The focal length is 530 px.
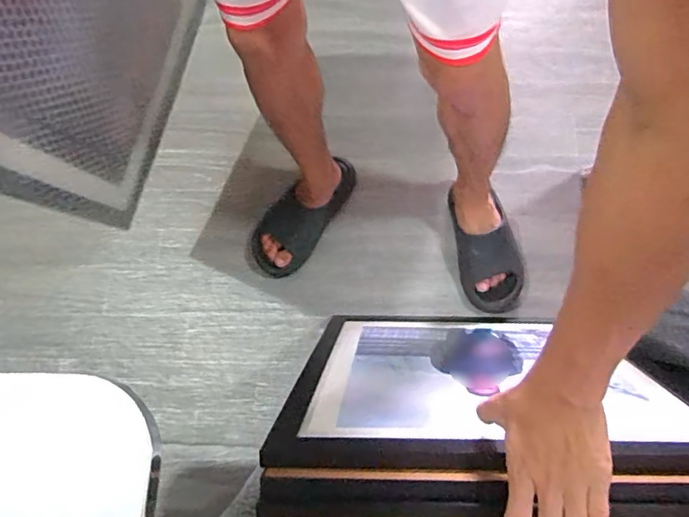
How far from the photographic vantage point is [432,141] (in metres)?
1.066

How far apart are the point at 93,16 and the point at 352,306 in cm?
56.2

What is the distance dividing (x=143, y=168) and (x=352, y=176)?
14.31 inches

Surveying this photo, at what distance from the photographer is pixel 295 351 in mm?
943

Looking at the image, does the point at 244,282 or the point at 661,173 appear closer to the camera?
the point at 661,173

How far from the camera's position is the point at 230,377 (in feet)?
3.083

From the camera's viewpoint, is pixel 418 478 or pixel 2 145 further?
pixel 2 145

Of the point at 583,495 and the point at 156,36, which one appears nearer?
the point at 583,495

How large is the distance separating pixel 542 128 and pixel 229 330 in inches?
28.29

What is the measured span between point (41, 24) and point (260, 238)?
1.608 feet

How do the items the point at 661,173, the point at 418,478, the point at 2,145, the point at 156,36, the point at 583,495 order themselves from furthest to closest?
the point at 156,36 > the point at 2,145 > the point at 418,478 > the point at 583,495 > the point at 661,173

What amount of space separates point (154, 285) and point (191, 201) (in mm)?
173

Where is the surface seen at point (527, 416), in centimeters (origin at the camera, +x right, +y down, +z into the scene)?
(14.1, 12.1, 39.2)

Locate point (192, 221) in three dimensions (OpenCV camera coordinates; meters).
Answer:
(-0.284, -0.070, 1.036)

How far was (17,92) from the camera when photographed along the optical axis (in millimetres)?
568

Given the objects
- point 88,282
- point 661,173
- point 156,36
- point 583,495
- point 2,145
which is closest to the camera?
point 661,173

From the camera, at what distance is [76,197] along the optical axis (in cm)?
71.4

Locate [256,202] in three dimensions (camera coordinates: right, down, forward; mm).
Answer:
(-161, -104, 1011)

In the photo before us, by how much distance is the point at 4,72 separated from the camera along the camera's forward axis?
1.787 ft

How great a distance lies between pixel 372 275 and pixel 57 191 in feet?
1.642

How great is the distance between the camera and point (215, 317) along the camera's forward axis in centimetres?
97.9

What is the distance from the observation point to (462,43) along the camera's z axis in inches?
19.12

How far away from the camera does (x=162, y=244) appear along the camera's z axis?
3.341ft
